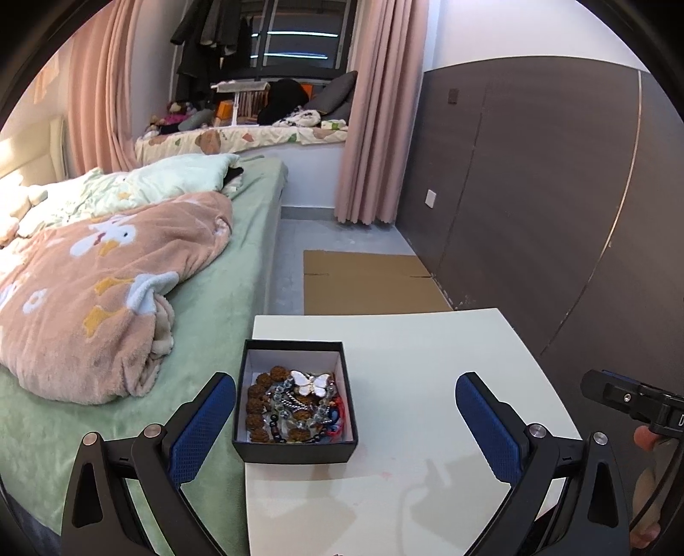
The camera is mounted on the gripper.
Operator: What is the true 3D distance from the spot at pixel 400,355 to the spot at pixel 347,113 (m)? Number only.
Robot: 1.710
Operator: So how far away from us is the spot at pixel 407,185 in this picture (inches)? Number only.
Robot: 64.0
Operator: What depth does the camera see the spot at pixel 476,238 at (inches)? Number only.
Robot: 38.8
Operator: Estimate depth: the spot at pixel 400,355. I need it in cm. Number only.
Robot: 34.7
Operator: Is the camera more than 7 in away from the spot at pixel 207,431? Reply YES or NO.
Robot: NO
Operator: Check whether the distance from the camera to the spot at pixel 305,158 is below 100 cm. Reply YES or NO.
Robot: NO
